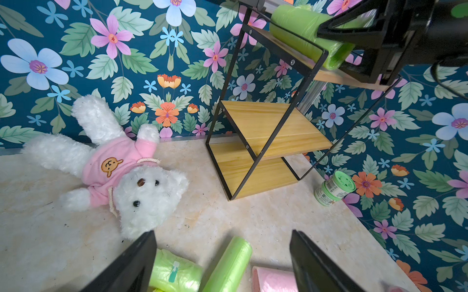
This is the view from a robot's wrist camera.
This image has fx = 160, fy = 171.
Along the camera's viewing axis, the lime green roll near 298,19 is 25.5 cm out.
In the left-right direction, the pink roll near 272,280 is displaced from the claw by 9.0 cm right.
To grasp the lime green roll near 298,19, the jaws have to slide right.
Aiming the end effector at the pink roll near 272,280 requires, in the camera image, a move down.
Looking down the gripper's axis, the fingertips are behind the pink roll near 272,280 by 11.2 cm.
